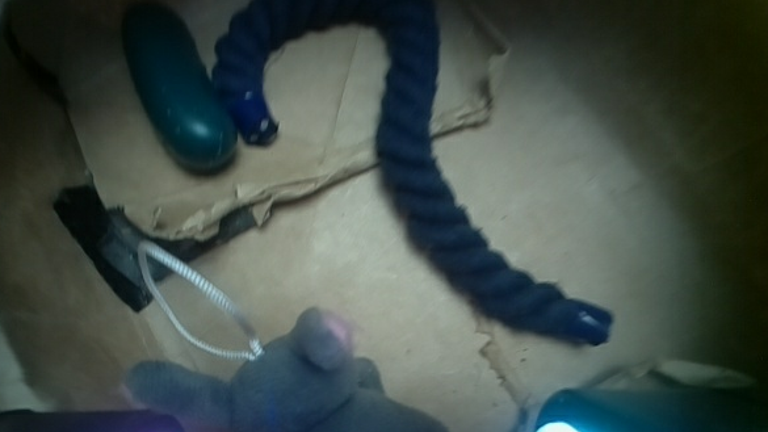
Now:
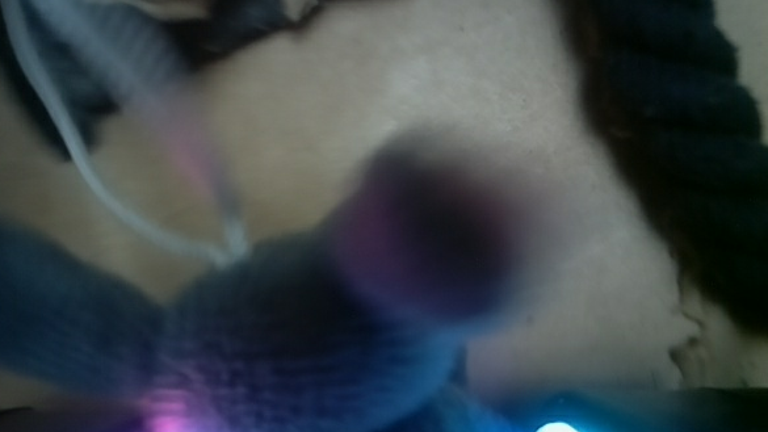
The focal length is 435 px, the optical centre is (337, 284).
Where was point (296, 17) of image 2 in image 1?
[260, 223]
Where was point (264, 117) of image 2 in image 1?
[251, 273]
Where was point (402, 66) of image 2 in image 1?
[318, 237]
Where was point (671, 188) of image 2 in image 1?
[455, 273]
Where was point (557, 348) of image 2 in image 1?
[424, 362]
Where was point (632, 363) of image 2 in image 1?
[462, 361]
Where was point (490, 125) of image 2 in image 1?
[366, 259]
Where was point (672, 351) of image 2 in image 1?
[480, 350]
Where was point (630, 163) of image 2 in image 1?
[437, 264]
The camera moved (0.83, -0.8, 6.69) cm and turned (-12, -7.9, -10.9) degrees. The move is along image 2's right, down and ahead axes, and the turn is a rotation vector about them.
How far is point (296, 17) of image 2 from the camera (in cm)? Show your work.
Same point in image 1: (260, 223)
Lens distortion: too large to triangulate
Estimated depth ≈ 7.2 cm
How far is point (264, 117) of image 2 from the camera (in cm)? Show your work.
Same point in image 1: (251, 273)
Lens distortion: small
Corrected for the turn = (251, 273) rotated by (12, 7.9, 10.9) degrees = (323, 171)
Disparity in x = 323 − 264 = 59 px
Pixels from centre = 323 − 337 = -14 px
Depth = (focal length × move right − pixels from centre × move ahead) / disparity = (435 × 0.83 − (-14) × 6.69) / 59 = (361.05 − (-93.66)) / 59 = 454.71 / 59 = 7.7 cm
